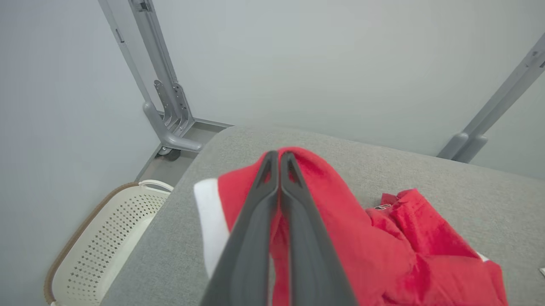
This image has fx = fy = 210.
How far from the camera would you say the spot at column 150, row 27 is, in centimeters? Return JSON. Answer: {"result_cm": 59.2}
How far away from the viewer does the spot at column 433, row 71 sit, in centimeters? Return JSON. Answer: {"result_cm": 50.4}
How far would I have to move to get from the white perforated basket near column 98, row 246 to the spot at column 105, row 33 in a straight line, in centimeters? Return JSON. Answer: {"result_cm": 54.4}
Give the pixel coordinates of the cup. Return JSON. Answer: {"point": null}
